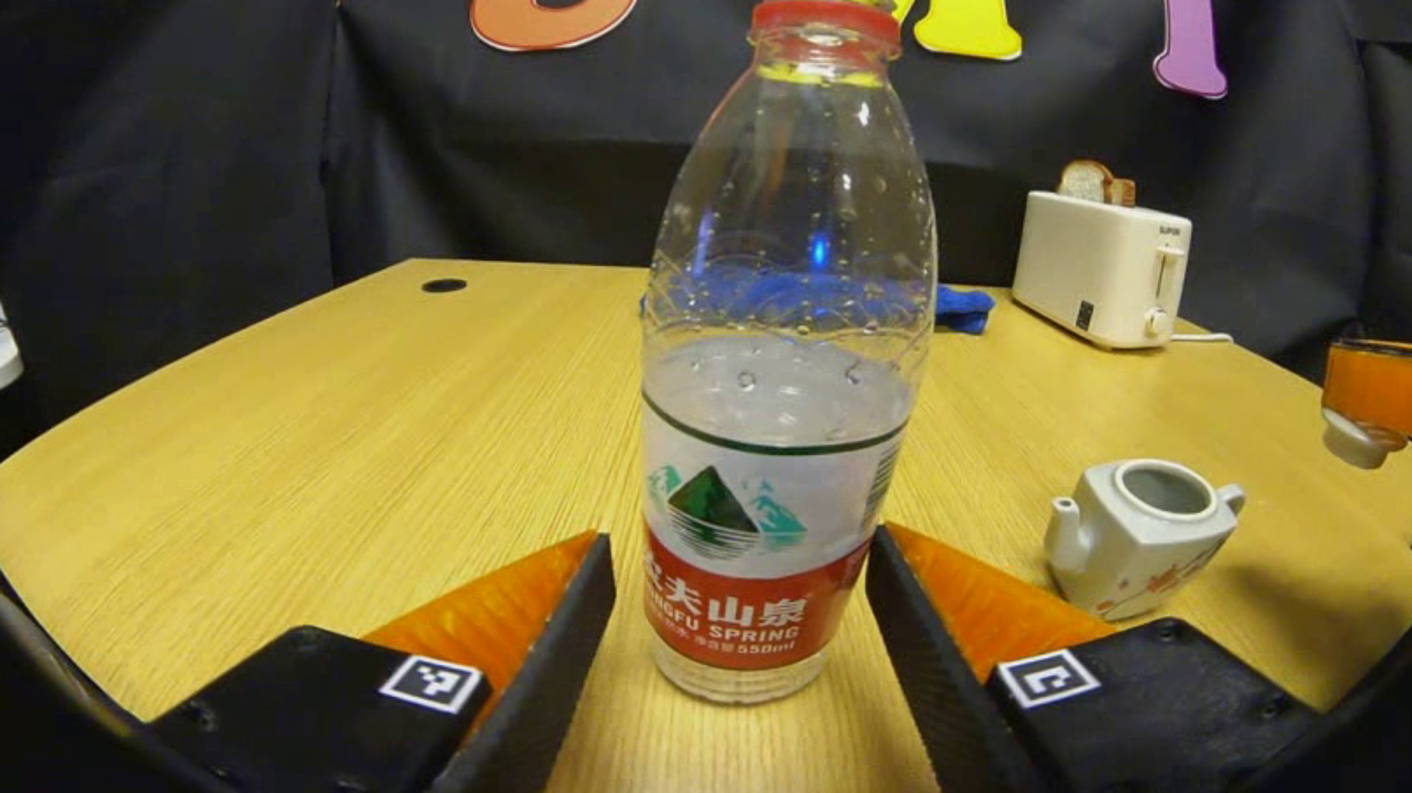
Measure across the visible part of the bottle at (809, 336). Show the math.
Physical span ≈ 5.6 cm
Endpoints: (643, 302), (924, 360)
Span in the image = √((924 − 643)² + (360 − 302)²) = 287 px
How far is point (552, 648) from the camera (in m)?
0.088
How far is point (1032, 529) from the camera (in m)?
0.216
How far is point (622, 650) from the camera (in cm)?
15.2
